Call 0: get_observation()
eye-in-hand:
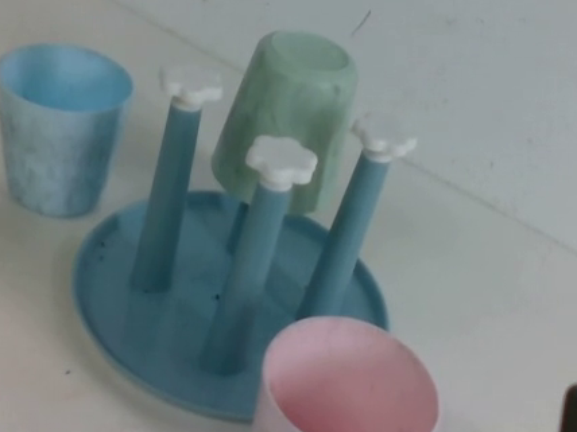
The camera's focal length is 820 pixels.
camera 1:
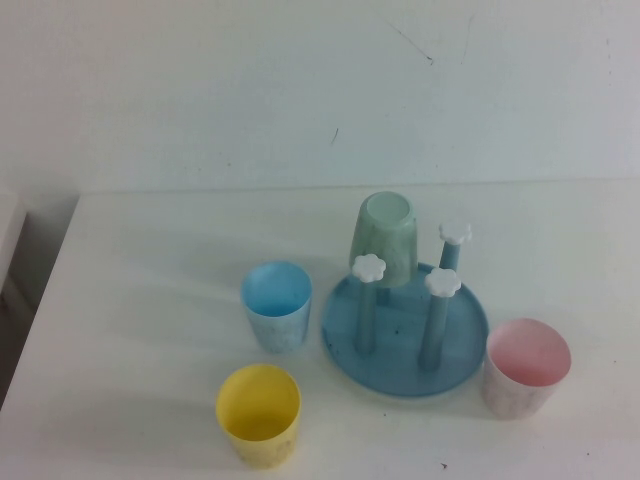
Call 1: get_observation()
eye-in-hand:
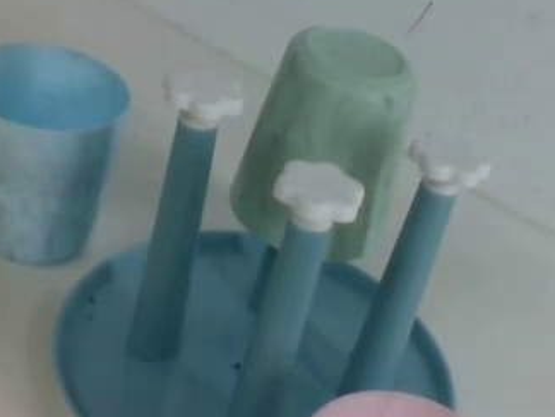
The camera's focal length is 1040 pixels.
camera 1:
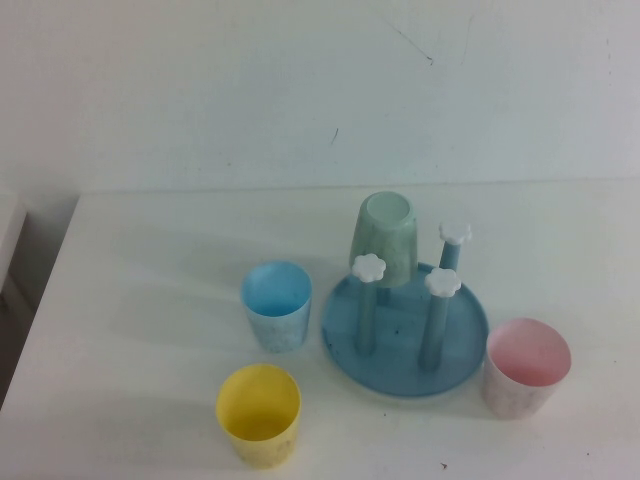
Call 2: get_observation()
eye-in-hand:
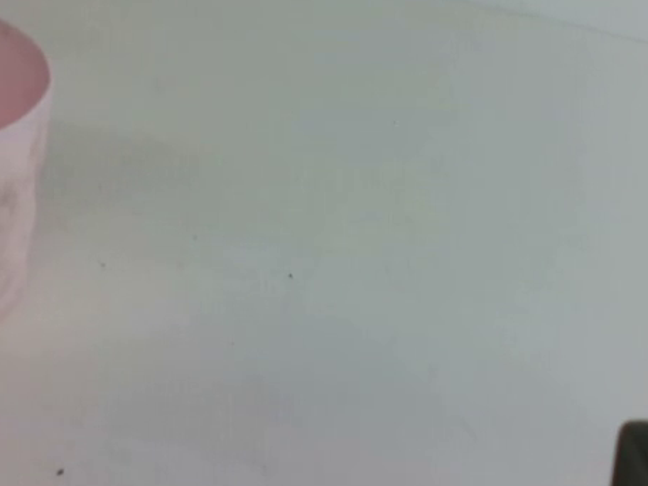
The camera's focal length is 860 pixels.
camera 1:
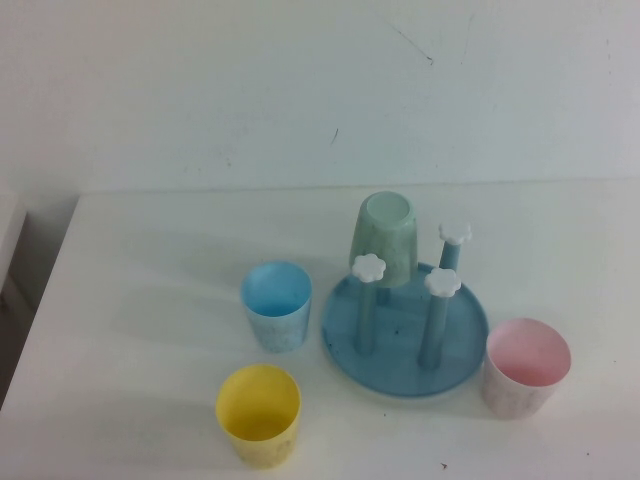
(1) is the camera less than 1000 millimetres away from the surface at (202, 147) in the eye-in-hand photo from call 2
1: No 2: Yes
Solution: 2
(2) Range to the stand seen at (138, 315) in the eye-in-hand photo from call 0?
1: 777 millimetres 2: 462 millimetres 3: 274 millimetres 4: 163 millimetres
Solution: 2
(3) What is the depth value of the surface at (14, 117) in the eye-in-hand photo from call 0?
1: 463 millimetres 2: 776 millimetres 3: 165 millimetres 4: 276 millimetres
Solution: 1
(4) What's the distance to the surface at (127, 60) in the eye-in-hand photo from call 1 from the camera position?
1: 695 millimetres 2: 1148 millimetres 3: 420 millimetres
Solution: 1
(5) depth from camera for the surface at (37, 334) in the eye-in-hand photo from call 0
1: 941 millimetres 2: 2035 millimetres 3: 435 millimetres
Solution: 3
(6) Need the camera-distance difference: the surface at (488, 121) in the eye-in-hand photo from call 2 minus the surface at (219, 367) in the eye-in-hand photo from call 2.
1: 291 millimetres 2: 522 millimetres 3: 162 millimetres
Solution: 3
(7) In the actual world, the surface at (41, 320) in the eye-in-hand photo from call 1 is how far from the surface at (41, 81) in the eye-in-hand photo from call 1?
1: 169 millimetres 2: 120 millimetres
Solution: 2
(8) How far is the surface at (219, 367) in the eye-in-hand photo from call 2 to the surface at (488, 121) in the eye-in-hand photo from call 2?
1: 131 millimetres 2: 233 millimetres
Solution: 2
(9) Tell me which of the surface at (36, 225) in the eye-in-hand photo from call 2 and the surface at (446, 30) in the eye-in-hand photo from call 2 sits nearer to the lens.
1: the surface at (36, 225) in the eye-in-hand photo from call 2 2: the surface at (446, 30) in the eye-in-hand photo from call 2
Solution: 1
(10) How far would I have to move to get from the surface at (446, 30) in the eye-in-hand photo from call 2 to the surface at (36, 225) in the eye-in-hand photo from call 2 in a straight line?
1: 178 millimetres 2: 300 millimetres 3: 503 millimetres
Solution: 2
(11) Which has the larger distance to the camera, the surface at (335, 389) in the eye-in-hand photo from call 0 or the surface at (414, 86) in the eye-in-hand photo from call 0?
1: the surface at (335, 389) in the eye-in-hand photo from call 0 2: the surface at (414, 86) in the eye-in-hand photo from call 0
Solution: 2
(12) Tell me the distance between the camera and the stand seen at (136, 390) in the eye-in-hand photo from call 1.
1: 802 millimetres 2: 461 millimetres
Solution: 2
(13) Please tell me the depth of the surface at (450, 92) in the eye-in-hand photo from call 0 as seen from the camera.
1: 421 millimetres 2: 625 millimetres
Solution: 2
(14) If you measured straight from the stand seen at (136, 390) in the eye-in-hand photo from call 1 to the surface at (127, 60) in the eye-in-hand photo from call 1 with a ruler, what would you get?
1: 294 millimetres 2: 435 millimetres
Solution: 1
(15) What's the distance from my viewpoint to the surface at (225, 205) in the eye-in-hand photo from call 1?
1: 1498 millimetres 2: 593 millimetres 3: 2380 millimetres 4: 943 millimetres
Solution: 2
